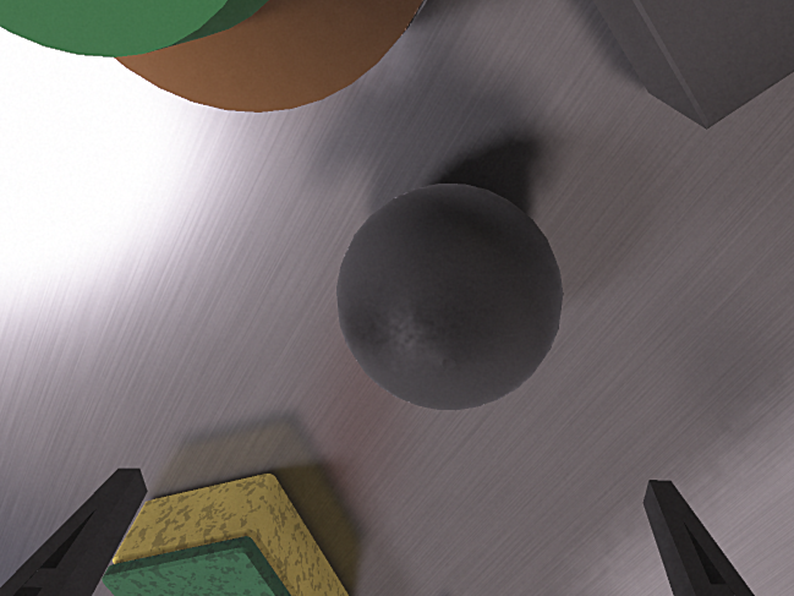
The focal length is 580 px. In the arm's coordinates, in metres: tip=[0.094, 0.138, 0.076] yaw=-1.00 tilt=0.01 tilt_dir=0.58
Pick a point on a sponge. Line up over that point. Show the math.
Sponge: pixel (222, 546)
Going straight down, the gripper lands at: (404, 389)
Gap right in the picture ≈ -0.063 m
Gap up in the picture ≈ -0.085 m
Picture right, in the arm's axes = (cos(yaw), sin(yaw)) = (cos(-1.00), sin(-1.00)) = (0.540, -0.841)
Picture up, in the arm's axes = (-sin(yaw), cos(yaw)) = (0.841, 0.540)
Move = gap right * picture right + gap up * picture up = -0.063 * (0.540, -0.841) + (-0.085) * (0.841, 0.540) = (-0.106, 0.007) m
Goal = tip + move = (0.094, 0.138) + (-0.106, 0.007) = (-0.012, 0.145) m
Distance to move = sqrt((-0.106)^2 + 0.007^2) = 0.106 m
Lined up before moving (within 0.02 m)? 0.106 >= 0.02, so no
